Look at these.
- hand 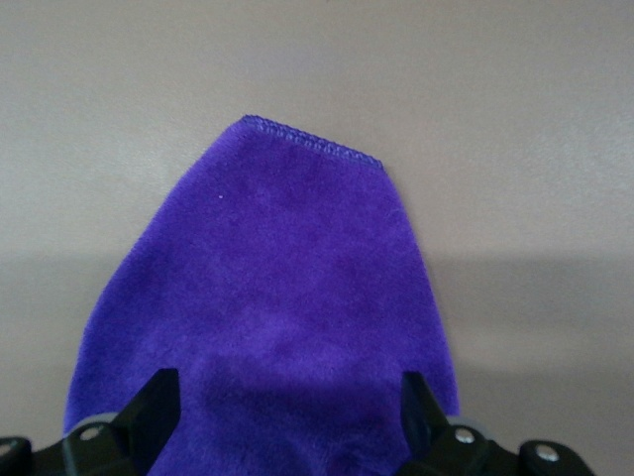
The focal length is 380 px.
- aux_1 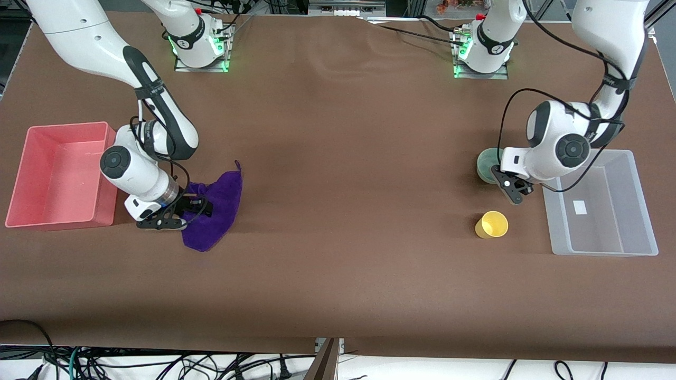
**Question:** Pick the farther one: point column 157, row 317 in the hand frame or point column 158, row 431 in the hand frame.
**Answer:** Point column 157, row 317 in the hand frame

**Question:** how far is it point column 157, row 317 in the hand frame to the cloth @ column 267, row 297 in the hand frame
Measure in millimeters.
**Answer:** 54 millimetres

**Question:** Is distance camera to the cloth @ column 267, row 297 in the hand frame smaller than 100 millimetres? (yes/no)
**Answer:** No

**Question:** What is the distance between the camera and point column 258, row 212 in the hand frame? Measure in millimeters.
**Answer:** 174 millimetres

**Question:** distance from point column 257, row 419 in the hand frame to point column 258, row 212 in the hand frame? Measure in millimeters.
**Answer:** 91 millimetres

